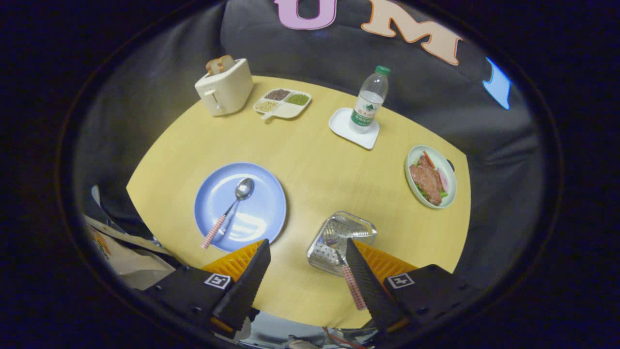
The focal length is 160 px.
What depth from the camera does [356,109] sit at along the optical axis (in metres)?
0.35

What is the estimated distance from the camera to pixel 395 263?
3.49 inches

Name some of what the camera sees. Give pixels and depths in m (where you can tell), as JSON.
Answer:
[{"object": "wire cutlery holder", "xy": [339, 240]}, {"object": "fork", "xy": [346, 271]}, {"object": "white square coaster", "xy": [351, 128], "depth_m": 0.411}, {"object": "blue plate", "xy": [240, 206], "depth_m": 0.307}, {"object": "cream toaster", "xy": [225, 87], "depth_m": 0.319}, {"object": "pale green dish", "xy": [431, 177], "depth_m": 0.330}]

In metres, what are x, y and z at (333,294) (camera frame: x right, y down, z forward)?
(0.041, 0.269, 0.245)

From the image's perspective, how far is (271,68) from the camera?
22.13 inches

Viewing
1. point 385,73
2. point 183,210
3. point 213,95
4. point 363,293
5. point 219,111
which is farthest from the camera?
point 219,111

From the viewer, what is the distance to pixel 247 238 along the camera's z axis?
0.912 ft

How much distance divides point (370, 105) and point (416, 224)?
340mm

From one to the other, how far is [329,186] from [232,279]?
297mm

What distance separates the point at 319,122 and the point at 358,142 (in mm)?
131

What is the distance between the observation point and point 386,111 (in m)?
0.47

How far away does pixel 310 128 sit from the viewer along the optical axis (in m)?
0.42

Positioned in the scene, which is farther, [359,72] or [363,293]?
[359,72]

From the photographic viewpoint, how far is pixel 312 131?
1.348 feet

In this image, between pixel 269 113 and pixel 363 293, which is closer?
pixel 363 293

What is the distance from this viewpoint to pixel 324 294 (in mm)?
244

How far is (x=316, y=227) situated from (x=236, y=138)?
339 mm

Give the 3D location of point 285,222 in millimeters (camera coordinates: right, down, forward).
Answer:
(-57, 97, 308)
